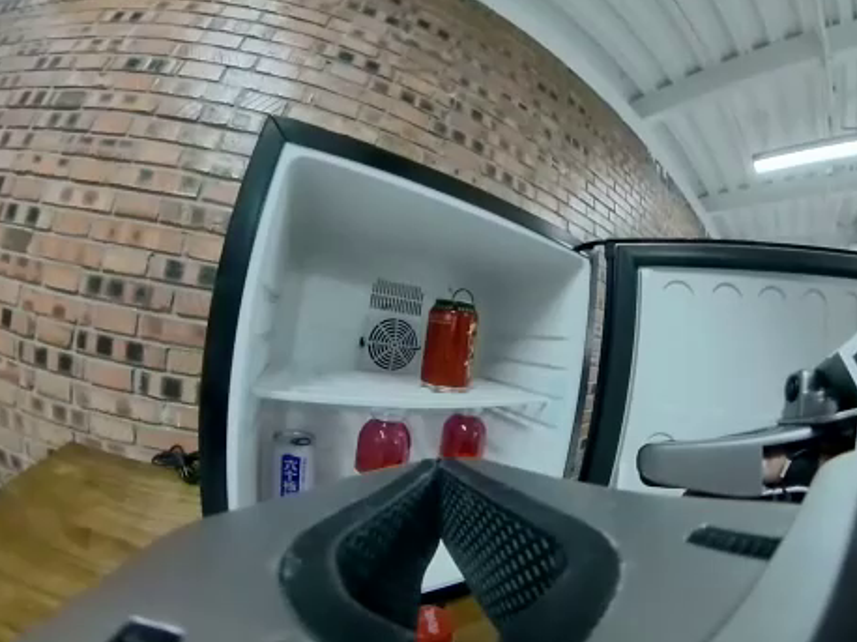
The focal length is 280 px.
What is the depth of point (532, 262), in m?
0.374
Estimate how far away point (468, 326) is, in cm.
34.6
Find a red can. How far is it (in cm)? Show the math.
Pixel: (448, 369)
Edges: (427, 336), (473, 342)
Size in the image = sqrt((473 - 427)**2 + (342 - 336)**2) = 46 px
Real size ~ 5.8 cm
Depth = focal length * real size / size in the image = 280 * 5.8 / 46 = 35.3 cm
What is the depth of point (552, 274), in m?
0.387
